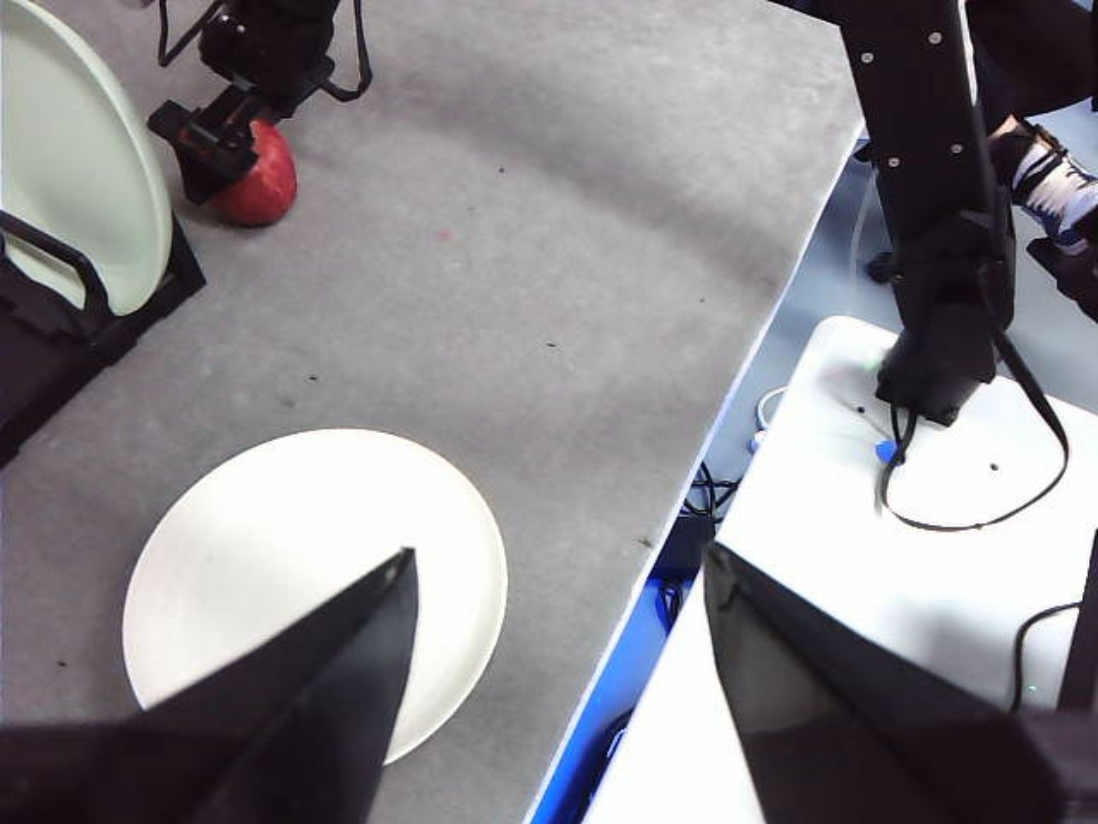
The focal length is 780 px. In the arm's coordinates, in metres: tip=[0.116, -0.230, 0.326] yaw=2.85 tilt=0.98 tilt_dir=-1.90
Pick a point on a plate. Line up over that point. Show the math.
Plate: at (306, 510)
Going straight down, the gripper lands: below the picture
Gap right in the picture ≈ -0.137 m
Gap up in the picture ≈ 0.172 m
Picture right, in the arm's axes = (cos(yaw), sin(yaw)) = (cos(2.85), sin(2.85)) = (-0.958, 0.287)
Picture up, in the arm's axes = (-sin(yaw), cos(yaw)) = (-0.287, -0.958)
Move = gap right × picture right + gap up × picture up = -0.137 × (-0.958, 0.287) + 0.172 × (-0.287, -0.958) = (0.082, -0.204) m
Target = tip + move = (0.116, -0.230) + (0.082, -0.204) = (0.198, -0.434) m
Length of the move = √(0.082² + (-0.204)²) = 0.220 m
Already lined up (within 0.02 m)? 0.220 ≥ 0.02, so no
